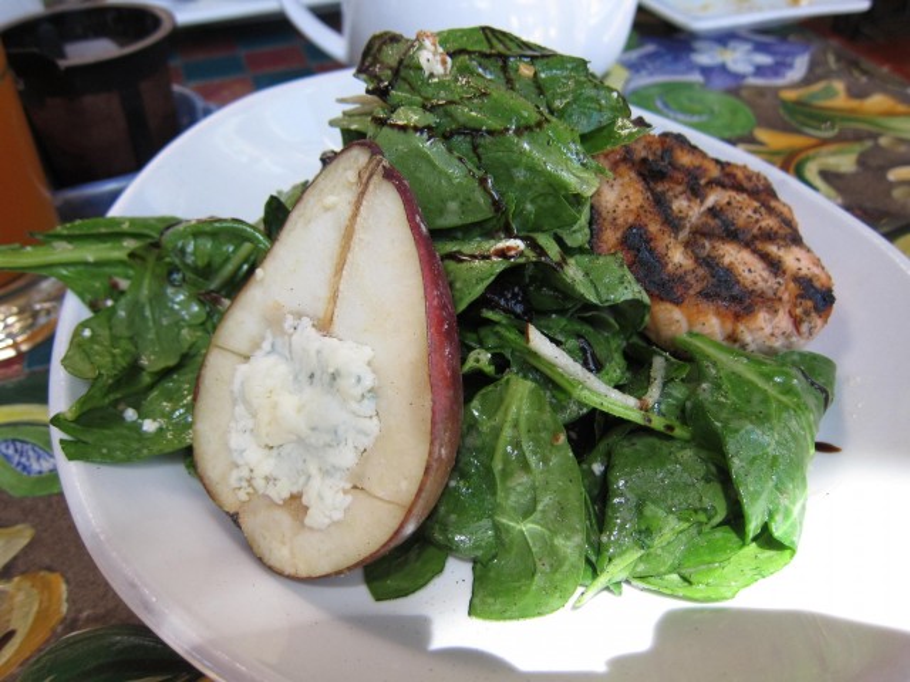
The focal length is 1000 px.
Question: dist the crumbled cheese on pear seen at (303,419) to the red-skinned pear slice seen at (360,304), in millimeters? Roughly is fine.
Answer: 28

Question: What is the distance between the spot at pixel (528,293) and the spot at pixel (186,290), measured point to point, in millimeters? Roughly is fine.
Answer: 89

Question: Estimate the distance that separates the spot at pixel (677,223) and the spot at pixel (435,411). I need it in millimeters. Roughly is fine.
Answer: 104

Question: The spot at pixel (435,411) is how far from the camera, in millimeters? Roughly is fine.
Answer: 210

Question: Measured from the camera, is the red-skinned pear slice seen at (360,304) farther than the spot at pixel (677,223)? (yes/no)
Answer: no

